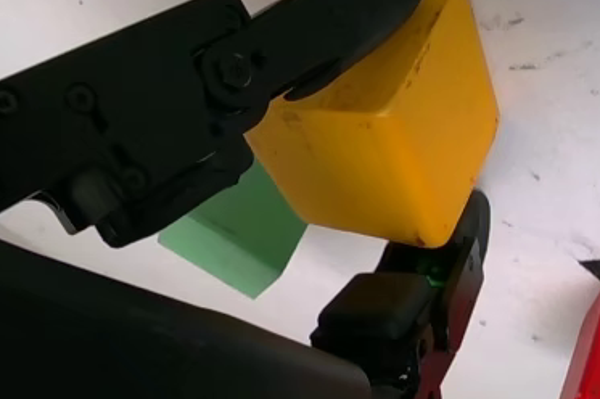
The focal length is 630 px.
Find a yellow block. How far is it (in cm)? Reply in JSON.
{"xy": [378, 155], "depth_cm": 12.8}
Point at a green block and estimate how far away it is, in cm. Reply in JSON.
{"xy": [243, 234], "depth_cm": 23.5}
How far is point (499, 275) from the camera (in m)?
0.259
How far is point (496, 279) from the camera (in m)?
0.263
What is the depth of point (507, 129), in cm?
18.5
